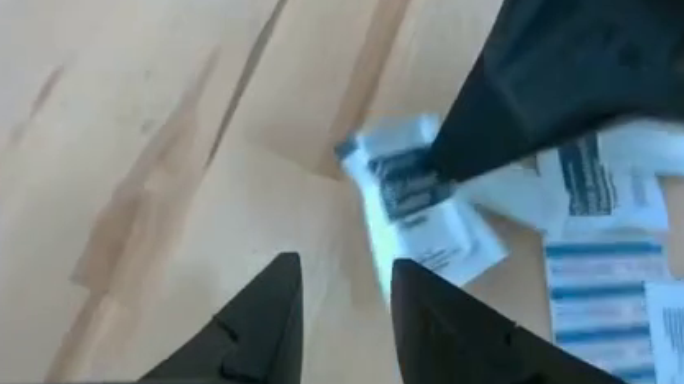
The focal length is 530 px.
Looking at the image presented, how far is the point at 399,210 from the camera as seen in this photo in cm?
16.4

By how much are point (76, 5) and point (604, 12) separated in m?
0.16

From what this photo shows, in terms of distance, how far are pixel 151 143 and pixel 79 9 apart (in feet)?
0.17

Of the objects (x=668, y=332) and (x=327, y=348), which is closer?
(x=327, y=348)

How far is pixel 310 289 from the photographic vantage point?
17.6 cm

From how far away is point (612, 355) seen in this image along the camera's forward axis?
207mm

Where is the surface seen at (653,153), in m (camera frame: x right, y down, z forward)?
(0.131, -0.016, 0.231)

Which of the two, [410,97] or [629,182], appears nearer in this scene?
[410,97]

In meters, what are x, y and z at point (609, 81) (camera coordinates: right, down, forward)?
(0.062, -0.026, 0.128)

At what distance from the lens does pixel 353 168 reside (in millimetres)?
164

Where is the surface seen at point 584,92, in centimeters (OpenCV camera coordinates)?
(5.9, -2.4, 13.3)

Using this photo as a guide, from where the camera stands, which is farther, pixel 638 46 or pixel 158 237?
pixel 158 237

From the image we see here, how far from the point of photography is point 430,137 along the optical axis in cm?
17.5

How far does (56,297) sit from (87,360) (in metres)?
0.02

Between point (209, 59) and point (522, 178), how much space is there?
125 mm

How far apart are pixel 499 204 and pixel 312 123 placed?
77mm

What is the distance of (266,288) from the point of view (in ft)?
0.29

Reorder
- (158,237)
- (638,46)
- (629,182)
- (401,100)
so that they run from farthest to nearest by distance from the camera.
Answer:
(629,182), (401,100), (158,237), (638,46)

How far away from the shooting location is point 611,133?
227mm

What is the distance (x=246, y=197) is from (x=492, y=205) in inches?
3.63

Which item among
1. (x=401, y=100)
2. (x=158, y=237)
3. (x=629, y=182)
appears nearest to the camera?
(x=158, y=237)

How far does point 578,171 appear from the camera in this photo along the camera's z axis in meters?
0.22

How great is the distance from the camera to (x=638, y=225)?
0.22 m
